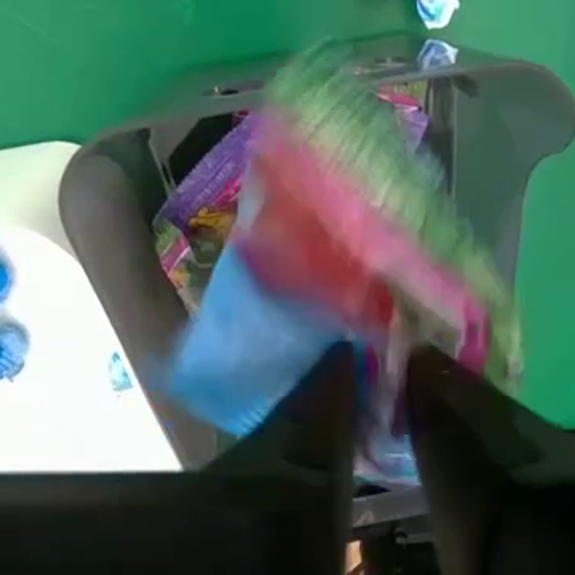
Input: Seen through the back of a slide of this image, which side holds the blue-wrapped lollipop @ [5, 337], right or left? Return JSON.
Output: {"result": "right"}
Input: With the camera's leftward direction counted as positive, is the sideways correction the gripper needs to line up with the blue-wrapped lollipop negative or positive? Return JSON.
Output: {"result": "positive"}
